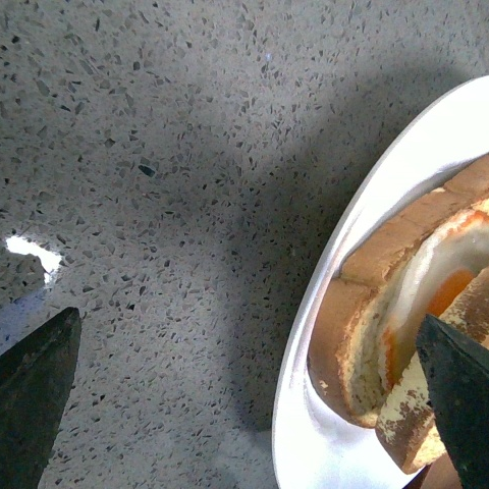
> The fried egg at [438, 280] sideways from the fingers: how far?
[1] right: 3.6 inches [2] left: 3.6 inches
[1] right: 3.6 inches
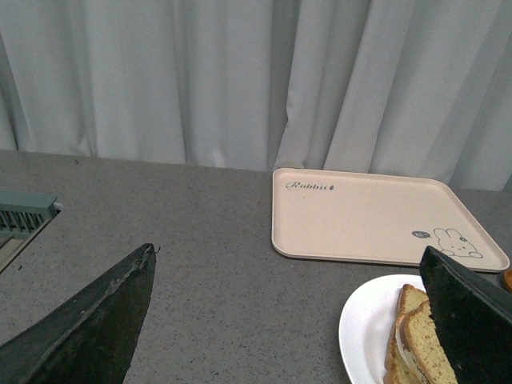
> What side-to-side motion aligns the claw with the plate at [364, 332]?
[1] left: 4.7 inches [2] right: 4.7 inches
[2] right: 4.7 inches
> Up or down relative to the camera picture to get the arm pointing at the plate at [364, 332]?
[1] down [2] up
[1] down
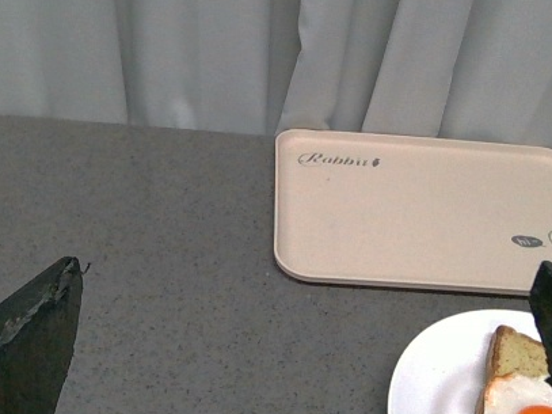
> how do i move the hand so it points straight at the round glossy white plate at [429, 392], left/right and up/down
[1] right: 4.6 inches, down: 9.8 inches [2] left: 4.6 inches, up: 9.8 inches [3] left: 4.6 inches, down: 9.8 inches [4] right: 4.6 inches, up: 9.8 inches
[1] right: 4.6 inches, down: 9.8 inches
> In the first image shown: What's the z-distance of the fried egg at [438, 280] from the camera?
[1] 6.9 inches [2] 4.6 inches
[1] 6.9 inches
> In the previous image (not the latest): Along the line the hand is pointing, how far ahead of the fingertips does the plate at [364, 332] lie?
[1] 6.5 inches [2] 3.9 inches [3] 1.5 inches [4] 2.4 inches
[1] 6.5 inches
